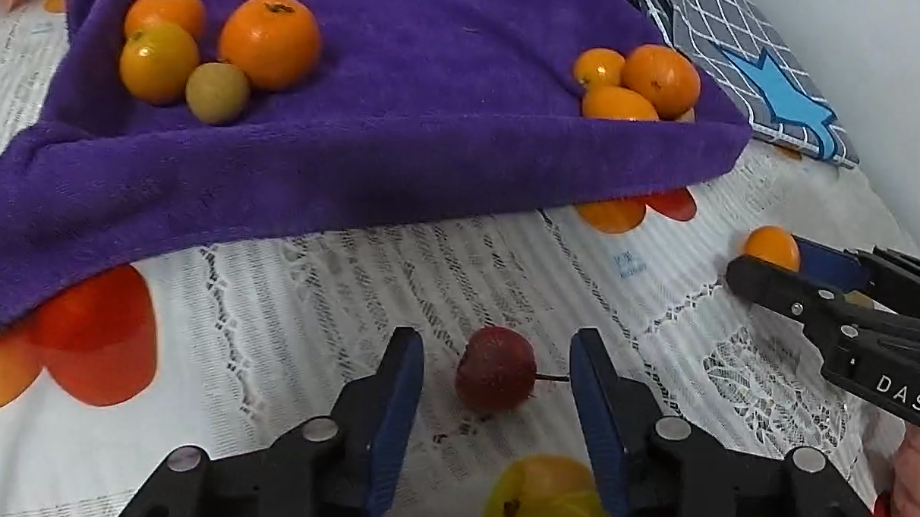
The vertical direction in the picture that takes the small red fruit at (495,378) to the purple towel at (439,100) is up.
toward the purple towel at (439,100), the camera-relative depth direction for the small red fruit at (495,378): farther
